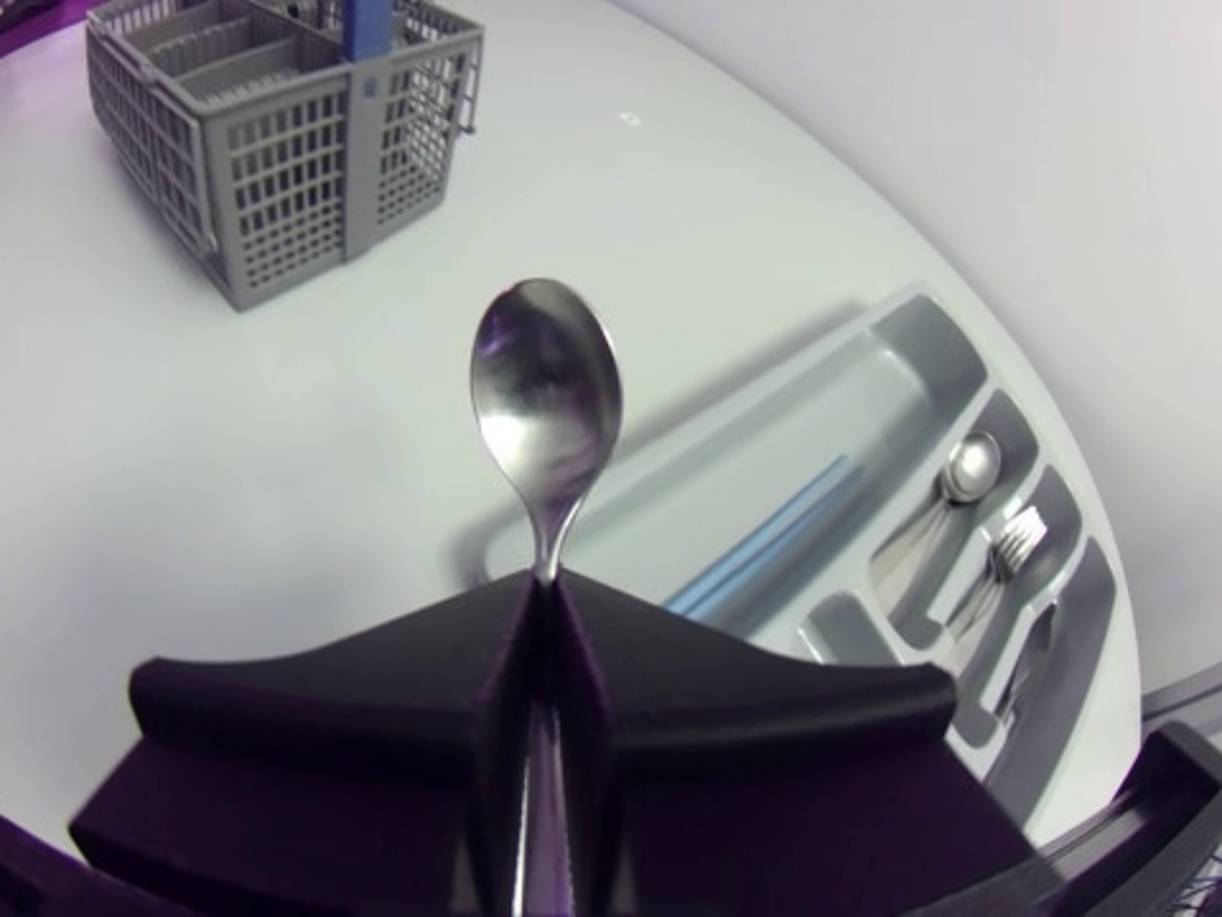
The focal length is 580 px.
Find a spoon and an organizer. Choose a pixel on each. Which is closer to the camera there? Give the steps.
Spoon: pixel (543, 357), depth ~ 10.3 cm
Organizer: pixel (283, 141), depth ~ 19.8 cm
Comparison: 10.3 < 19.8
Closer to the camera: spoon
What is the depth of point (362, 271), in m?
0.288
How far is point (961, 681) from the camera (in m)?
0.243
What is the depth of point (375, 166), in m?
0.247
